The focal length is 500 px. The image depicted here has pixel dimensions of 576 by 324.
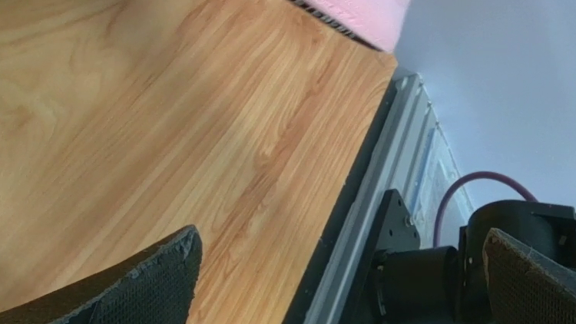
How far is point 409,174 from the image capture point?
1.680 feet

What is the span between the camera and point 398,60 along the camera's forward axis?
0.600 m

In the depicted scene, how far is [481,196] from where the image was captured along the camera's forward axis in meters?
0.659

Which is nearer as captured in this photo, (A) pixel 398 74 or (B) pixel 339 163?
(B) pixel 339 163

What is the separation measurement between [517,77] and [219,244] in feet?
1.457

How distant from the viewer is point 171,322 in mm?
128

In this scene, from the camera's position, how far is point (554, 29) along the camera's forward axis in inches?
20.17

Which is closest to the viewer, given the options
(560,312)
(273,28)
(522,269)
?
(560,312)

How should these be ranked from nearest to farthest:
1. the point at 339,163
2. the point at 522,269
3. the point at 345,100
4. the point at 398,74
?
the point at 522,269 < the point at 339,163 < the point at 345,100 < the point at 398,74

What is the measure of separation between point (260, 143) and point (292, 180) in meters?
0.038

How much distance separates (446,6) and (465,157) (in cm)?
20.7

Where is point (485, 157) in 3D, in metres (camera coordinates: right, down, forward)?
(0.262, -0.006, 0.636)

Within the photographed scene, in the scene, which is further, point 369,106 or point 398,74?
point 398,74

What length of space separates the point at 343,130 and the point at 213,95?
15.3 cm

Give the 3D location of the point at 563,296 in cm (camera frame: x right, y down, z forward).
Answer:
(5.2, 2.6, 8.8)

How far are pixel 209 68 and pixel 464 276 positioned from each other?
0.703 feet

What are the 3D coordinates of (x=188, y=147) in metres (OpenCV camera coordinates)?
(-0.050, -0.007, 0.263)

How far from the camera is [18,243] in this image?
0.184 meters

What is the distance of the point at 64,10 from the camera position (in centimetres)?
22.0

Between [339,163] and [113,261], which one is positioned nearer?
[113,261]

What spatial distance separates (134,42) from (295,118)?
0.134 m

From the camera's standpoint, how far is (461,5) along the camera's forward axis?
535 mm

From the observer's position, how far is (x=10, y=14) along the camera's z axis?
0.200 meters
